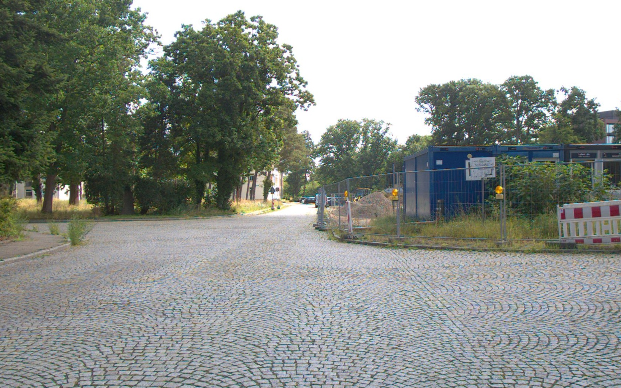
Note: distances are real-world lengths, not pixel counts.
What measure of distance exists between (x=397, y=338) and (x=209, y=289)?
4075mm

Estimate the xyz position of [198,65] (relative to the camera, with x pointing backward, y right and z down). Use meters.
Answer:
(-53.23, -9.66, -10.63)

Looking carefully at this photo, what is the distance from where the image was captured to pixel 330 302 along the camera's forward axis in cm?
887

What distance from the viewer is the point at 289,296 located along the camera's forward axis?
9428 millimetres

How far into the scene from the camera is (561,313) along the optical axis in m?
8.01

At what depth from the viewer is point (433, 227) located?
19429 millimetres

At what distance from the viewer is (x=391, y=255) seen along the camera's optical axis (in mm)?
15112

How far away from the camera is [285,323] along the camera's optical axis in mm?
7471

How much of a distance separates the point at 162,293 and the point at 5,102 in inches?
422

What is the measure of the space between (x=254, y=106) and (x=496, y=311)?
1984 inches

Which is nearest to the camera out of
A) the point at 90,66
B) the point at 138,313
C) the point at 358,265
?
the point at 138,313

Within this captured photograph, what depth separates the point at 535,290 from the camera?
970cm

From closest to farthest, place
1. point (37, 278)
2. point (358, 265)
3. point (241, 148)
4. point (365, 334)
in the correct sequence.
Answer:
point (365, 334), point (37, 278), point (358, 265), point (241, 148)

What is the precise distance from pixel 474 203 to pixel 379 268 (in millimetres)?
10154

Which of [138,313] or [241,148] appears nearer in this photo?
[138,313]

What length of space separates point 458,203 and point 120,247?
11.7 m

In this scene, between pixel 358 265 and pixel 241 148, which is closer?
pixel 358 265

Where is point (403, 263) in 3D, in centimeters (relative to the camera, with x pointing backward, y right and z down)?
(-1348, 205, 147)

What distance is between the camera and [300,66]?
59838 mm

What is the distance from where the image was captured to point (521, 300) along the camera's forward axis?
8954mm

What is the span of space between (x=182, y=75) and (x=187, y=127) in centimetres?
654

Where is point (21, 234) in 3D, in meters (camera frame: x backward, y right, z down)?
(-24.76, -11.62, 1.55)

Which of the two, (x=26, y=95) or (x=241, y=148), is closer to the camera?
(x=26, y=95)
